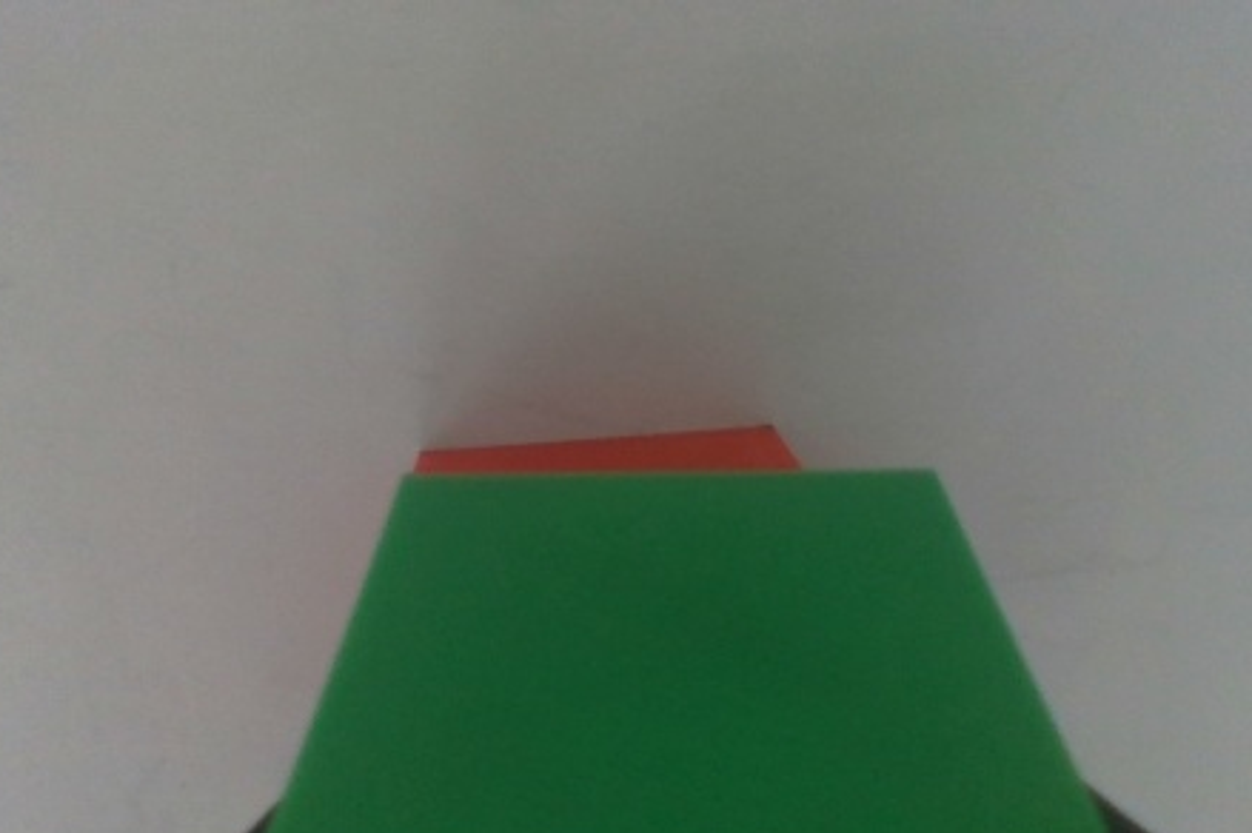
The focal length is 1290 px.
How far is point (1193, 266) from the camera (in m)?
0.18
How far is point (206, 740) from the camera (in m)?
0.19
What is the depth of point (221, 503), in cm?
18.1
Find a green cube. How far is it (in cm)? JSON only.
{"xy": [688, 794], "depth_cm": 9.4}
